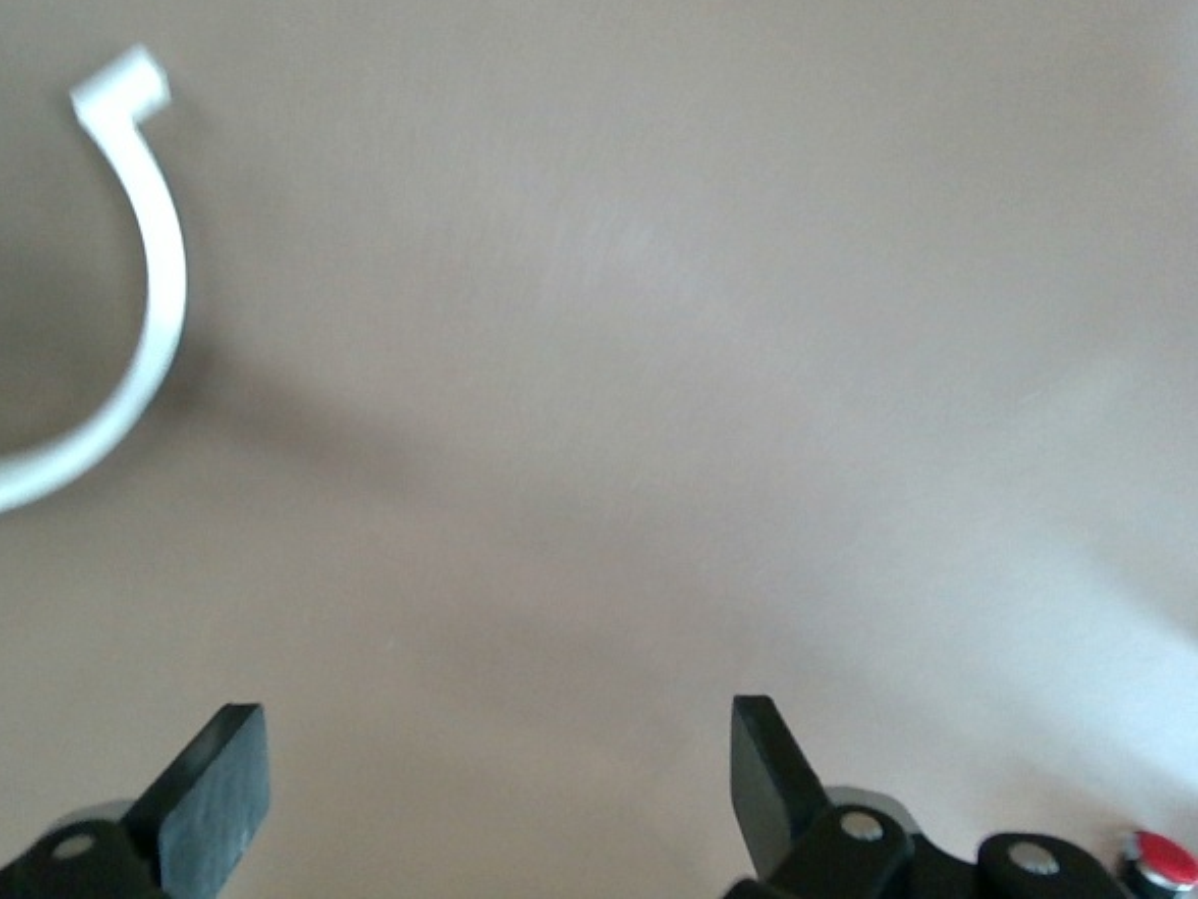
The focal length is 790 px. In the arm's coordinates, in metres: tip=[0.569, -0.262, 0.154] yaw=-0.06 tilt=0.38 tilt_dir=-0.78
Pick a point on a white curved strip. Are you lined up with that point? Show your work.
White curved strip: pixel (123, 94)
Going straight down, the gripper lands at: (408, 451)
Gap right in the picture ≈ -0.077 m
Gap up in the picture ≈ 0.130 m
Picture right, in the arm's axes = (cos(yaw), sin(yaw)) = (cos(-0.06), sin(-0.06)) = (0.998, -0.060)
Picture up, in the arm's axes = (-sin(yaw), cos(yaw)) = (0.060, 0.998)
Move = gap right * picture right + gap up * picture up = -0.077 * (0.998, -0.060) + 0.130 * (0.060, 0.998) = (-0.069, 0.134) m
New position = tip + move = (0.569, -0.262) + (-0.069, 0.134) = (0.500, -0.128) m
Distance to move = sqrt((-0.069)^2 + 0.134^2) = 0.151 m
Lined up (within 0.02 m)? 0.151 >= 0.02, so no
